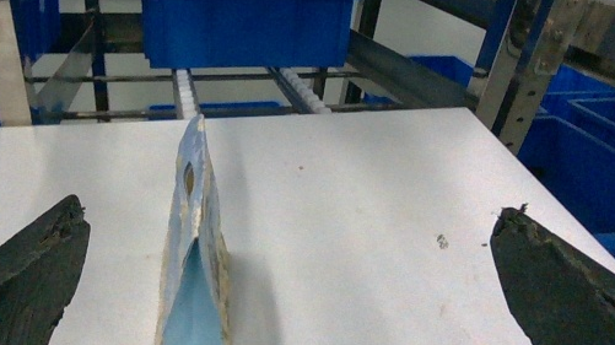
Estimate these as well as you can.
### How long is a straight line from the fingertips to the gift bag seen at x=193, y=282?
A: 0.157 metres
B: 0.223 metres
B

